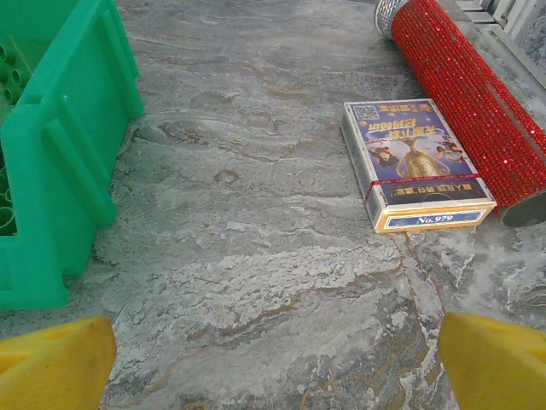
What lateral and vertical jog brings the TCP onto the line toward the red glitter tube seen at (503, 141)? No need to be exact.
right: 5 inches and up: 1 inch

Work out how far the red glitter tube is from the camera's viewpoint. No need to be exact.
7 inches

